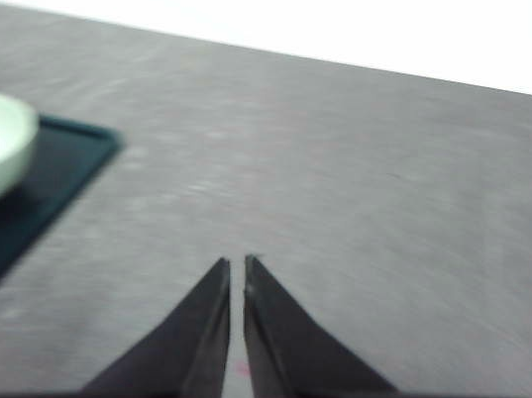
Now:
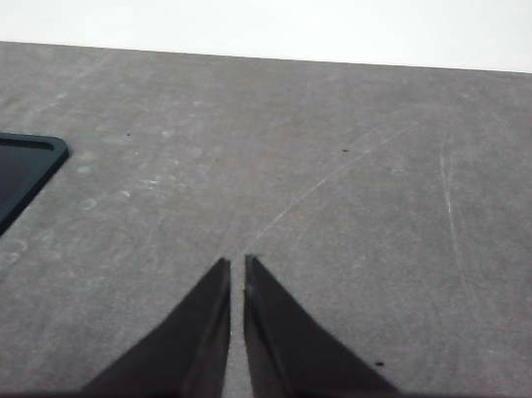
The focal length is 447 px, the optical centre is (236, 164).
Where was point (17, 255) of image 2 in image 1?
[62, 251]
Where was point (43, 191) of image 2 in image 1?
[92, 184]
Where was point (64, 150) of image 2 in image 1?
[116, 144]
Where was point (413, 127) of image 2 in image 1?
[470, 157]
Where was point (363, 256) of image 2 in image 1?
[400, 301]
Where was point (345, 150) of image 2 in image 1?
[391, 174]
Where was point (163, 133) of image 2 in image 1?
[213, 134]
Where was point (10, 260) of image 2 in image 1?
[56, 255]
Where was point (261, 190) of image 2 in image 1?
[303, 211]
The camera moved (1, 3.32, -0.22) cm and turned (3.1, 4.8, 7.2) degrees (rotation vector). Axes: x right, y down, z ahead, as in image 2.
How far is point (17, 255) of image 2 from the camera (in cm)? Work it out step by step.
In image 1: (62, 251)
Lens distortion: small
Without the rotation = (62, 251) rotated by (-3.1, -4.8, -7.2) degrees = (29, 305)
Parallax in y = 305 − 255 = 50 px
Pixels from centre = 305 − 164 = 141 px
Depth = (focal length × move down − pixels from centre × move ahead) / parallax = (447 × 3.32 − 141 × (-0.22)) / 50 = (1484.04 − (-31.02)) / 50 = 1515.06 / 50 = 30.3 cm
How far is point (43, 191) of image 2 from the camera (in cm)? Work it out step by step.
In image 1: (92, 184)
Lens distortion: small
Without the rotation = (92, 184) rotated by (-3.1, -4.8, -7.2) degrees = (54, 230)
Parallax in y = 230 − 191 = 39 px
Pixels from centre = 230 − 164 = 66 px
Depth = (focal length × move down − pixels from centre × move ahead) / parallax = (447 × 3.32 − 66 × (-0.22)) / 39 = (1484.04 − (-14.52)) / 39 = 1498.56 / 39 = 38.4 cm
